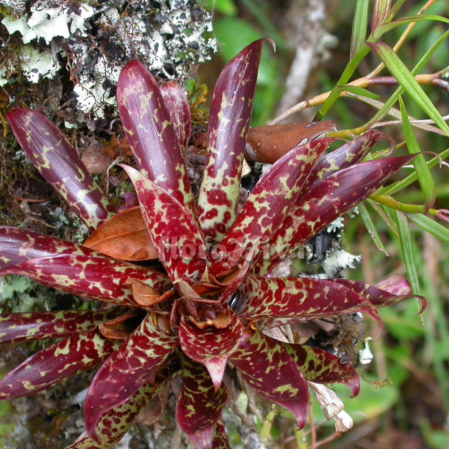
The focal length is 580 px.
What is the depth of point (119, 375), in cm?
28.7
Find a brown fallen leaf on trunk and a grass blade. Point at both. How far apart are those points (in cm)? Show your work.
Brown fallen leaf on trunk: at (282, 139), depth ≈ 34.5 cm
Grass blade: at (418, 160), depth ≈ 32.0 cm
Gap in the image plane ≈ 7.5 cm
Depth gap = 34.5 - 32.0 = 2.5 cm
Straight-line distance = √(gap in the image plane² + depth gap²) = √(7.5² + 2.5²) = 7.9 cm
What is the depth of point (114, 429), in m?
0.320
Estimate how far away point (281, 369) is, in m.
0.297
